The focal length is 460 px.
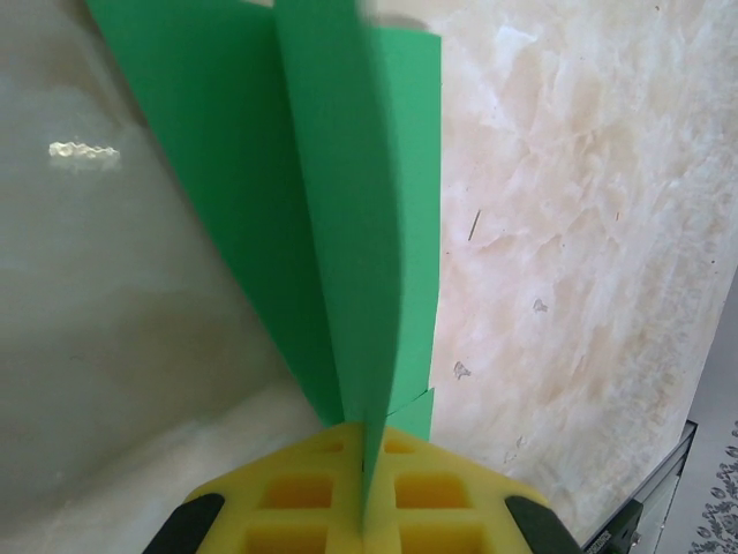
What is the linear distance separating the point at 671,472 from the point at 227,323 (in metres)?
0.646

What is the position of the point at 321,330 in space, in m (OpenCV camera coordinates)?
(-0.010, 0.012, 0.111)

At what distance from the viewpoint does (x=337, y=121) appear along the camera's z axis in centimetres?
8.1

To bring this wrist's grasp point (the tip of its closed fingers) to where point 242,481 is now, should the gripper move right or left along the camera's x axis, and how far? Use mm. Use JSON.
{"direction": "left", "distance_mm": 19}

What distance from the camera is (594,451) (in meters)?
0.306

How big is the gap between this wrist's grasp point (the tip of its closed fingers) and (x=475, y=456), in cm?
11.5

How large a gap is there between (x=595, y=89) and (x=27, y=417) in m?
0.203

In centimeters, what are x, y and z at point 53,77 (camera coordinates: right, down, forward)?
(-4.6, -3.0, 6.6)

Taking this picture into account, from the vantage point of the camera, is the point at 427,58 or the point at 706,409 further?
the point at 706,409

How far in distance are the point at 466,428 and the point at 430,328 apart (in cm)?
6.1

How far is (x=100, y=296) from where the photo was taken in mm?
79

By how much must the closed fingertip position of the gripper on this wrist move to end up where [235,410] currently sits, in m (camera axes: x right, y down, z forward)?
(-0.030, -0.004, 0.011)

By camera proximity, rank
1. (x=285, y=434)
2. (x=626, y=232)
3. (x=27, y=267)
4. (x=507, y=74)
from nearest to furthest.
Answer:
1. (x=27, y=267)
2. (x=285, y=434)
3. (x=507, y=74)
4. (x=626, y=232)

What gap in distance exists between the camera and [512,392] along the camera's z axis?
0.198 m

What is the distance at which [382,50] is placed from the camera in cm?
10.2

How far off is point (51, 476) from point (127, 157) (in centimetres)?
5.9

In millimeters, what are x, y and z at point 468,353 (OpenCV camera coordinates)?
(39, 26, 165)

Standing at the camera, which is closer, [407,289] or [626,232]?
[407,289]

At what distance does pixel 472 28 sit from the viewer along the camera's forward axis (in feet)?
0.399

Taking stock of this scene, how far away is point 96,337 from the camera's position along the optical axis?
0.080m

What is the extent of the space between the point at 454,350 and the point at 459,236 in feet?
0.136

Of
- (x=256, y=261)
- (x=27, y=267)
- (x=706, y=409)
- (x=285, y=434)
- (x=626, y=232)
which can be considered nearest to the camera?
(x=27, y=267)

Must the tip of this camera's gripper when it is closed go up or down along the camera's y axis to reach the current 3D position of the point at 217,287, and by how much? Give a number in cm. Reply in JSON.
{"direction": "up", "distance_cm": 3.3}

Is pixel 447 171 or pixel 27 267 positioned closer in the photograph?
pixel 27 267

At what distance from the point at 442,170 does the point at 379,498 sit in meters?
0.092

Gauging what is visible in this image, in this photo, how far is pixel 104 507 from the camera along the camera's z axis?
0.090 meters

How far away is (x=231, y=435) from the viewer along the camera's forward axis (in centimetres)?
10.5
